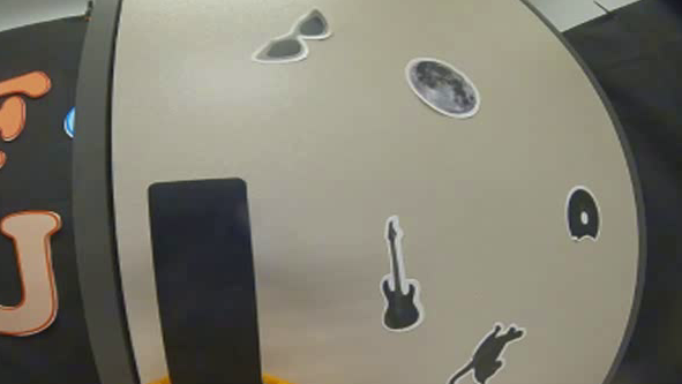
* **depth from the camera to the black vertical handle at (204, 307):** 10.3 cm.
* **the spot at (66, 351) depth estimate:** 41.9 cm.
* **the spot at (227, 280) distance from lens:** 10.6 cm.
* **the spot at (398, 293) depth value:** 16.5 cm.
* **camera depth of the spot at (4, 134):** 45.0 cm.
